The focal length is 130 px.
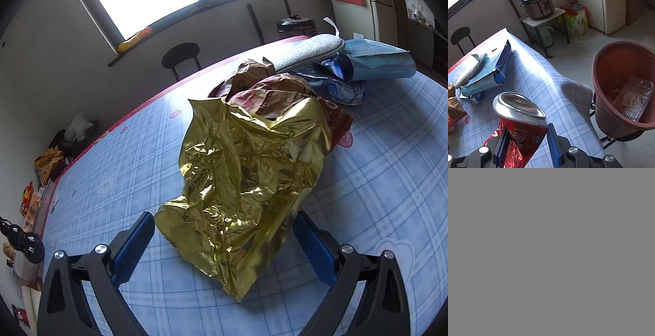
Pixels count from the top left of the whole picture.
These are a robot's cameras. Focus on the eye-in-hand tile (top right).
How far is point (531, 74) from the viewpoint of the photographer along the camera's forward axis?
10.08 inches

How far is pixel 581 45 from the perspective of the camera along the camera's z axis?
138.2cm

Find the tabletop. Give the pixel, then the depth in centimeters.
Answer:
(539, 85), 23.3 centimeters

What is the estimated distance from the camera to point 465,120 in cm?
27.1

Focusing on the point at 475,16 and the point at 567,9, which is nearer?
the point at 475,16

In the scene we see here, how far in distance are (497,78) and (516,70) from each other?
0.070m

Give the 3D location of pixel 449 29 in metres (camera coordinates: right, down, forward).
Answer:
(-0.988, -0.598, 0.862)

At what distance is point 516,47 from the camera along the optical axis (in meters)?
0.354

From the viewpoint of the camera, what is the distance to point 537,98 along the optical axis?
226 mm

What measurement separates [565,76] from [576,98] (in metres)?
0.961

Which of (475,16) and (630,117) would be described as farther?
(475,16)

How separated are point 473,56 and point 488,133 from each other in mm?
204

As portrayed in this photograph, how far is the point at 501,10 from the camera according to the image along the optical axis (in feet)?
3.625

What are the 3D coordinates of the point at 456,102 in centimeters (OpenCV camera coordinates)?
(-26.0, 4.8, 27.0)

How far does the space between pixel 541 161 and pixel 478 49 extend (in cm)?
51.4

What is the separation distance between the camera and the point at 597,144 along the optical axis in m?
0.158

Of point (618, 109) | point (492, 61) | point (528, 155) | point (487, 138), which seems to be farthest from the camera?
point (618, 109)

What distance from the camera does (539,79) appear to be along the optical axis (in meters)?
0.237
